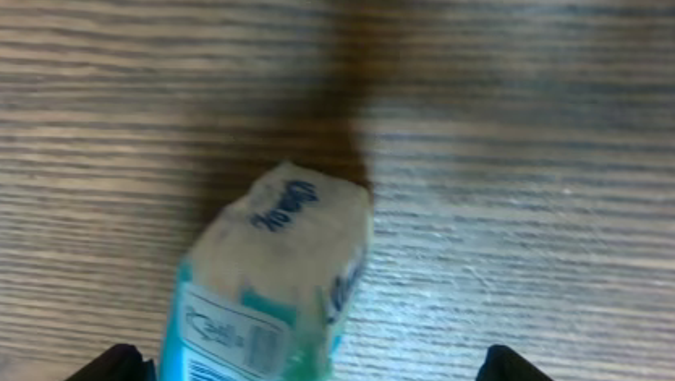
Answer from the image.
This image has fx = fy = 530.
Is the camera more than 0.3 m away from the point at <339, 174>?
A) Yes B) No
B) No
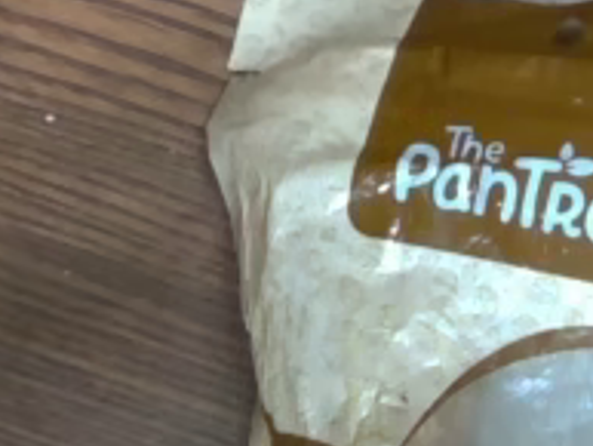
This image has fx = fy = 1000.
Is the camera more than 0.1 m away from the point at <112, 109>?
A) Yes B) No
A) Yes
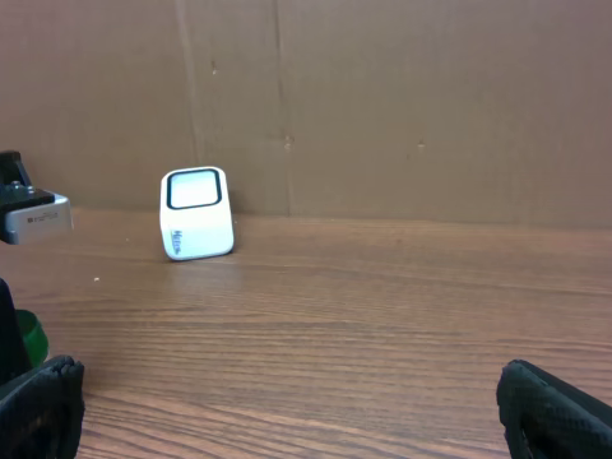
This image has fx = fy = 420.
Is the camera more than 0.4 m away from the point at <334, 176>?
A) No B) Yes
B) Yes
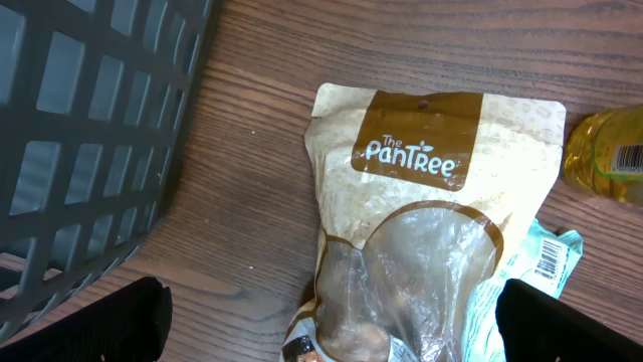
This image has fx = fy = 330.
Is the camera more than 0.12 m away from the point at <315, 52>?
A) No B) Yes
B) Yes
